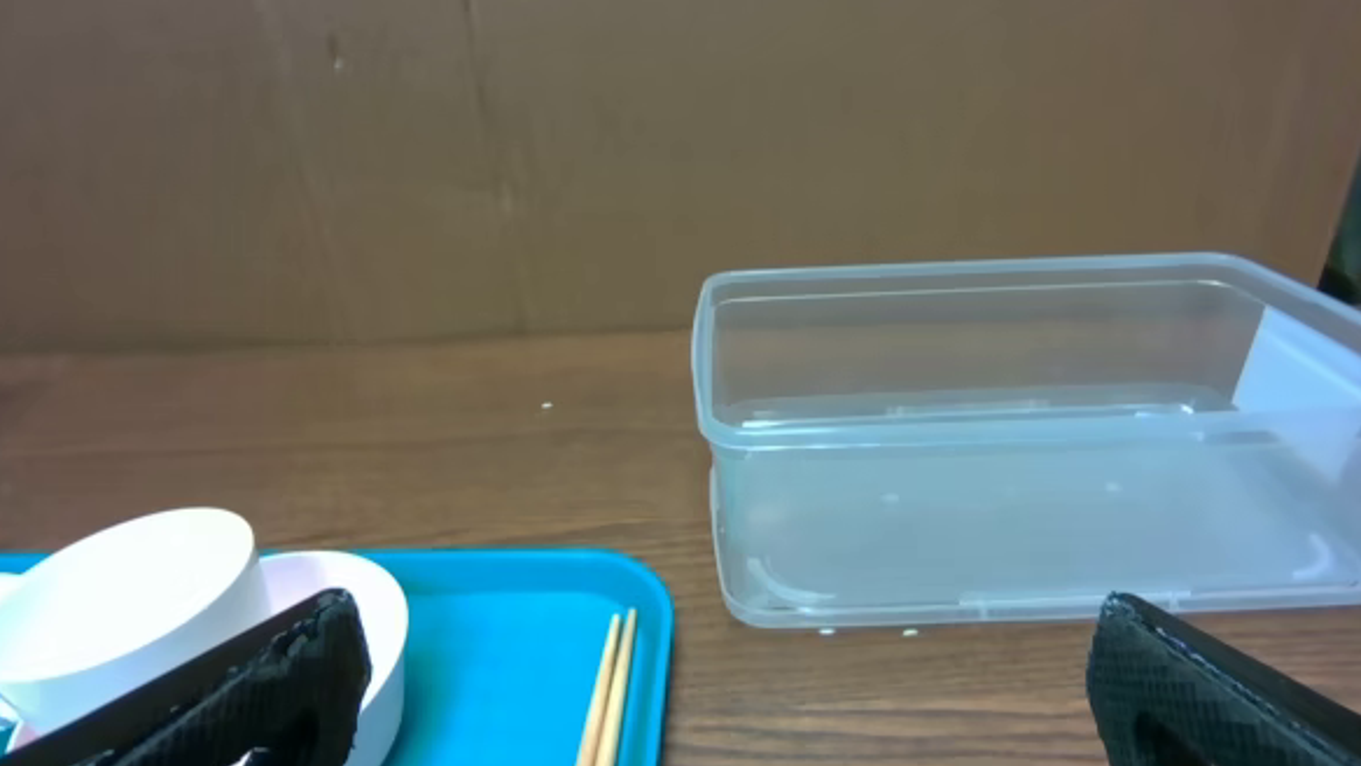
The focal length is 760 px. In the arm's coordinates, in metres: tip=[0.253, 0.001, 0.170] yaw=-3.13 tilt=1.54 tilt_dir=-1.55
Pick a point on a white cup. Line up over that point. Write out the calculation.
White cup: at (136, 599)
Spot straight below the gripper: below the picture
Error right in the picture ~ -0.195 m
Error up in the picture ~ 0.110 m
Picture right, in the arm's axes = (cos(yaw), sin(yaw)) = (cos(-3.13), sin(-3.13)) = (-1.000, -0.012)
Picture up, in the arm's axes = (-sin(yaw), cos(yaw)) = (0.012, -1.000)
Move = error right * picture right + error up * picture up = -0.195 * (-1.000, -0.012) + 0.110 * (0.012, -1.000) = (0.196, -0.108) m
Goal = tip + move = (0.253, 0.001) + (0.196, -0.108) = (0.449, -0.107) m
Length of the move = sqrt(0.196**2 + (-0.108)**2) = 0.224 m
Lined up before the move (within 0.02 m)? 0.224 >= 0.02, so no
